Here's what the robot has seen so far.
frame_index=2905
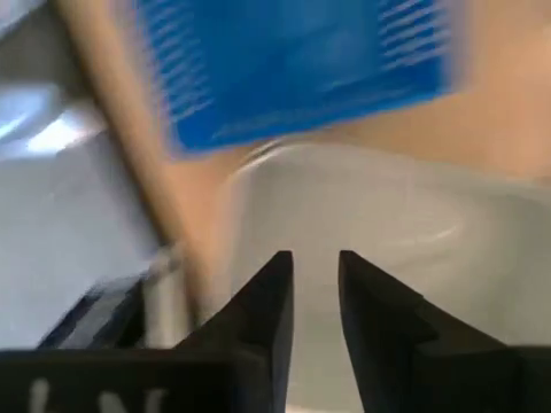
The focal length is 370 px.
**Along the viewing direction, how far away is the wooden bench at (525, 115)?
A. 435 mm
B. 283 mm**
B.

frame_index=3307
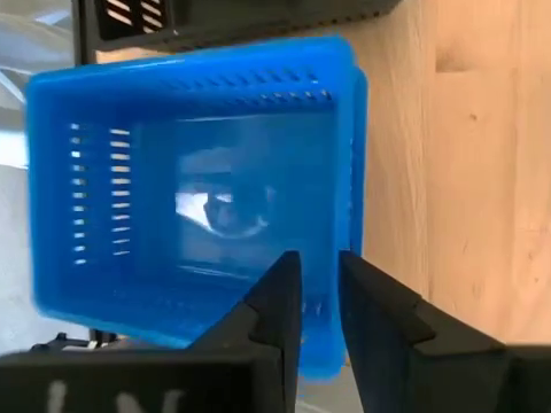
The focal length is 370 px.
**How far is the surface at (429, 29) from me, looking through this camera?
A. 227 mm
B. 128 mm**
A.

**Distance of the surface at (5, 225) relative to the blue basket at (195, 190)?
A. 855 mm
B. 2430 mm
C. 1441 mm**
C.

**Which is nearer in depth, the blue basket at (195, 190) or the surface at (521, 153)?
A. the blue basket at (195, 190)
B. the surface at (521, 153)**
B.

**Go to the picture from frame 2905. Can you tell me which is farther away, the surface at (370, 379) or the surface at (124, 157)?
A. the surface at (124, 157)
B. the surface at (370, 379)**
A.

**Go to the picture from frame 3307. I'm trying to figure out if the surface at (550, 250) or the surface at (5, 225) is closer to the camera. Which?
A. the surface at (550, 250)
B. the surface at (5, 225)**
A.

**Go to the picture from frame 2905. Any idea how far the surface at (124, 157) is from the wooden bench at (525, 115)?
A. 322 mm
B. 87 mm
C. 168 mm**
A.

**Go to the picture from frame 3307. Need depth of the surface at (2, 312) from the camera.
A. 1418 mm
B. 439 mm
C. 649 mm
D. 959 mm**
A.

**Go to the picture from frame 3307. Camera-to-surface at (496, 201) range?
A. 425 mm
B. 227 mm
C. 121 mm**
B.

